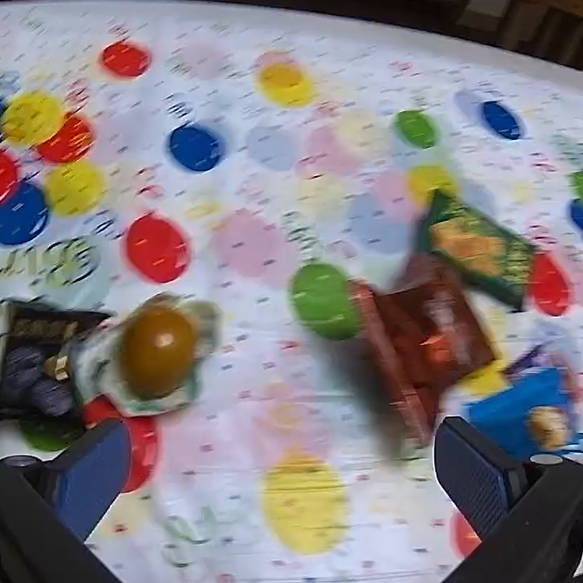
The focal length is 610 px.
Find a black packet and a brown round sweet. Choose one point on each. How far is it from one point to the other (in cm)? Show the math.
Black packet: at (36, 384), depth ≈ 25.6 cm
Brown round sweet: at (157, 344), depth ≈ 27.9 cm
Gap in the image plane ≈ 5.6 cm
Depth gap = 27.9 − 25.6 = 2.3 cm
Total distance = √(gap in the image plane² + depth gap²) = √(5.6² + 2.3²) = 6.1 cm
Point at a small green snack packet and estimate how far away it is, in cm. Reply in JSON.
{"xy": [493, 260], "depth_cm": 37.3}
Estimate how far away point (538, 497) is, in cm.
8.5
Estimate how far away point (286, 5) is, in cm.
189.7
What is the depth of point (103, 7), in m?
0.476
